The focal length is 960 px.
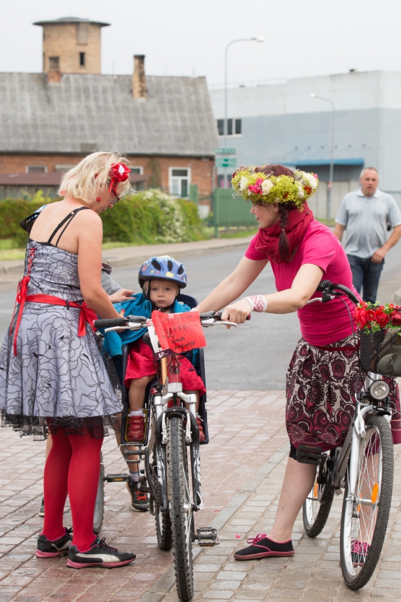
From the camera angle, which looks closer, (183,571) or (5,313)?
(183,571)

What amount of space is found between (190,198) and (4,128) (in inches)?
572

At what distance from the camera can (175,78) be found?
55.5m

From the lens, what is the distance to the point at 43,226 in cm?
446

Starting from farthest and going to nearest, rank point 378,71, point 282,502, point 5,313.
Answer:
point 378,71, point 5,313, point 282,502

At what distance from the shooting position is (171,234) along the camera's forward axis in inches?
1382

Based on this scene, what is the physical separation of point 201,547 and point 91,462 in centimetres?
70

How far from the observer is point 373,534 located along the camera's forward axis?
4049 millimetres

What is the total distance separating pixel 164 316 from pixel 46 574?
1392 millimetres

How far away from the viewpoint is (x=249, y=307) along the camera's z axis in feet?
12.6

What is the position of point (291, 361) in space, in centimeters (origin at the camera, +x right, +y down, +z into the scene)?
(44, 29, 463)

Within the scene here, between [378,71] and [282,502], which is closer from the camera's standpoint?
[282,502]

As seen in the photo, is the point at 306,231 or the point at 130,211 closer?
the point at 306,231

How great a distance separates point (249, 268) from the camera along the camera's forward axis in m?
4.69

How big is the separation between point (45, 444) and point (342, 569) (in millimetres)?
3296

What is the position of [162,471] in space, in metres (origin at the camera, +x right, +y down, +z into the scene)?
(-0.17, 0.75, 4.23)

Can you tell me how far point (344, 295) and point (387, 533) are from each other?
4.68ft

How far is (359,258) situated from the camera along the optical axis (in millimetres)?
11497

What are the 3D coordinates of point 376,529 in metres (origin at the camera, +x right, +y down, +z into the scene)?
(0.73, 0.95, 4.01)

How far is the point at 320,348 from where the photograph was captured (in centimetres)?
451

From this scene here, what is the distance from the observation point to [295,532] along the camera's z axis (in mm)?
5170

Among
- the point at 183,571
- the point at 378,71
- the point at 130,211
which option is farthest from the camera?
the point at 378,71

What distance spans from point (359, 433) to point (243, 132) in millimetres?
73887
